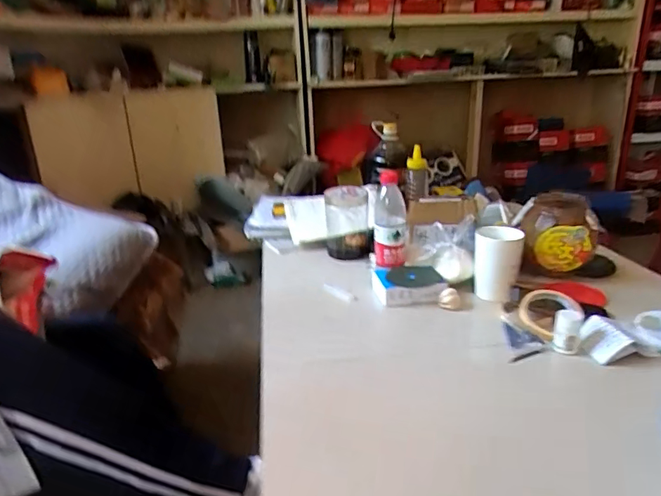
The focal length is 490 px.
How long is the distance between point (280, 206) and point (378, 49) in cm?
148.6

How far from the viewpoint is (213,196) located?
214.3 centimetres

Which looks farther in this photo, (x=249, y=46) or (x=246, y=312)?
(x=249, y=46)

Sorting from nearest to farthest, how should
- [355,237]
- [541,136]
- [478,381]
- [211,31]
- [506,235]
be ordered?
[478,381], [506,235], [355,237], [211,31], [541,136]

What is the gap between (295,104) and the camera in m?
2.318

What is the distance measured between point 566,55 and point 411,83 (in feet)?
2.480

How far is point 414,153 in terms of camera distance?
137.0 cm

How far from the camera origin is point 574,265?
0.953 meters

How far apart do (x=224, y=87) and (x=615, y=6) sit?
1807mm

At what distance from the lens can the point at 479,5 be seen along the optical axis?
2325 millimetres

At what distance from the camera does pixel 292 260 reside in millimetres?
1196

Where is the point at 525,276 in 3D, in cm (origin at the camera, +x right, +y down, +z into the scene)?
(40.5, 5.9, 102.5)

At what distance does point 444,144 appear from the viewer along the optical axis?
8.983 feet

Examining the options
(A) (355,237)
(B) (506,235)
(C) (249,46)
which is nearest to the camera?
(B) (506,235)

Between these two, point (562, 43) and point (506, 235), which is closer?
point (506, 235)

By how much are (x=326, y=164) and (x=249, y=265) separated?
1.867ft

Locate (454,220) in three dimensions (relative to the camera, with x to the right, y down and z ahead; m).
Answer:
(0.268, -0.060, 1.062)

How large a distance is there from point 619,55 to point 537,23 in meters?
0.399

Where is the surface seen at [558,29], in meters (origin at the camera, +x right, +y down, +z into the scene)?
(1.099, -1.052, 2.382)

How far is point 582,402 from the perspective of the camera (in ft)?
2.357

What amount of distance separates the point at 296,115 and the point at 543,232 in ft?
5.272

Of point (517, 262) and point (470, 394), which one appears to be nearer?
point (470, 394)

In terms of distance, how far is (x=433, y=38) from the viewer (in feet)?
8.464
